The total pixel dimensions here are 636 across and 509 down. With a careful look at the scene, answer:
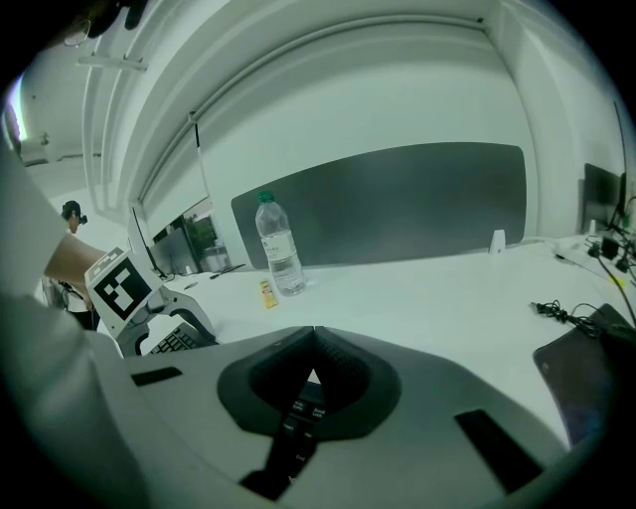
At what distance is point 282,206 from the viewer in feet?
1.177

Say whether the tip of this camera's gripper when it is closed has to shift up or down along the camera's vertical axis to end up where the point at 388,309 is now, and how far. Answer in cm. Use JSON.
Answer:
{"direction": "down", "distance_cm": 3.2}

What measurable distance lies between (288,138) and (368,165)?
45.2cm

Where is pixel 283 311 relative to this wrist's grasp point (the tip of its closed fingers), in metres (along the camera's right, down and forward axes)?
(-0.059, 0.056, 0.158)

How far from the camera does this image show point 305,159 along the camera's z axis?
53.9 centimetres

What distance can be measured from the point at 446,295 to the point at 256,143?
2.773ft

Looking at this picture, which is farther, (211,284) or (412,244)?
(211,284)

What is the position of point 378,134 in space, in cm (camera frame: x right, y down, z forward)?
(20.6, -41.6, 42.8)

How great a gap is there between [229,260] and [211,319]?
719 millimetres

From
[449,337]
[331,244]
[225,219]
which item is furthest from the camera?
[225,219]

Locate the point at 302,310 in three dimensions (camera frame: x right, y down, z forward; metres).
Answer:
(-0.030, 0.103, 0.257)

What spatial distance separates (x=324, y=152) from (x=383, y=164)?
33.8cm

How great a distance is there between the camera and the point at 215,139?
2.085 ft

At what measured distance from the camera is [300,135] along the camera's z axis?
0.510 meters

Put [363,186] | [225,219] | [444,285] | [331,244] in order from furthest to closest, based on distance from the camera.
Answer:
[225,219] → [331,244] → [363,186] → [444,285]

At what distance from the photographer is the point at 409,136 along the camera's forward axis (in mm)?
396

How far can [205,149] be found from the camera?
67.9 centimetres

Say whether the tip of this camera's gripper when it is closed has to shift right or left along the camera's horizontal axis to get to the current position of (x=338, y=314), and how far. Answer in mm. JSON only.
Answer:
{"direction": "right", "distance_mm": 37}

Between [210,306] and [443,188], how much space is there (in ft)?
1.994

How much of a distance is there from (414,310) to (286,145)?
0.694m

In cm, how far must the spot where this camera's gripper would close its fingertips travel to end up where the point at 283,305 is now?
19.3

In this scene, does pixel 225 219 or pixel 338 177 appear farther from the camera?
pixel 225 219

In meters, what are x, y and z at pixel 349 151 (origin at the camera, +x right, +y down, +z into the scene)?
(0.109, -0.369, 0.481)

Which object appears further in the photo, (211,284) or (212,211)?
(212,211)

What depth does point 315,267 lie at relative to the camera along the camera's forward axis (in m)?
0.403

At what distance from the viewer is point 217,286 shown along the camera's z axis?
44.7cm

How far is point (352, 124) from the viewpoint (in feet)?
1.448
